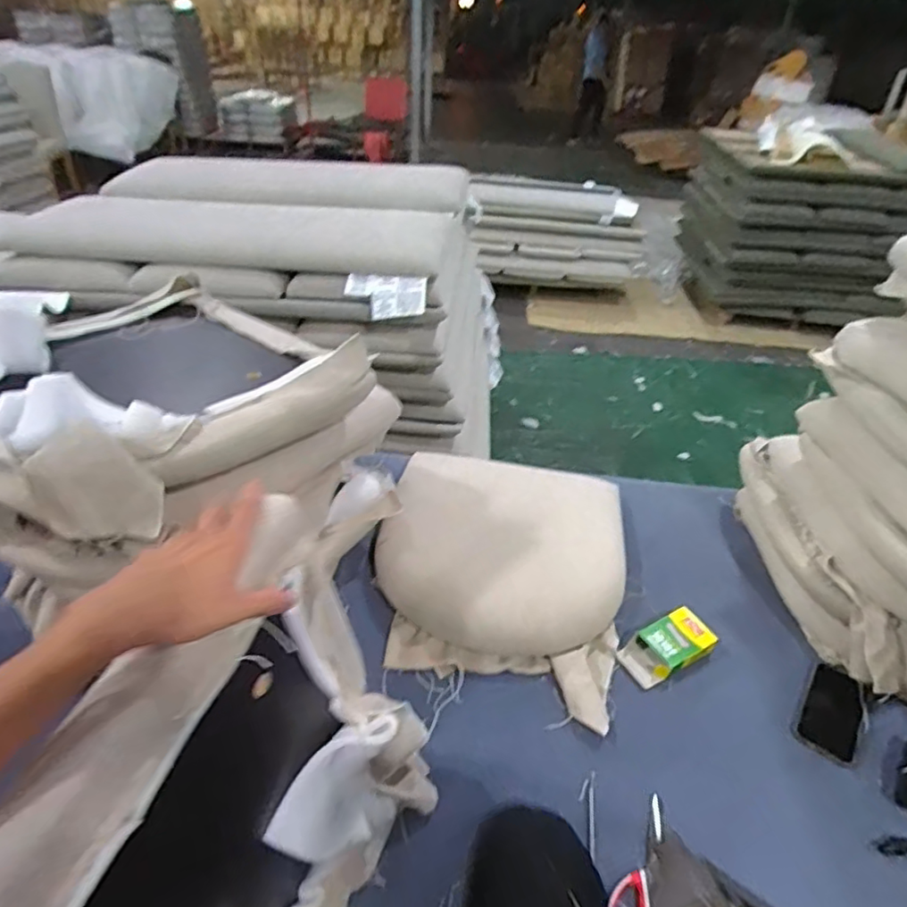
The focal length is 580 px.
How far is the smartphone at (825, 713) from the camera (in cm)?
89.8
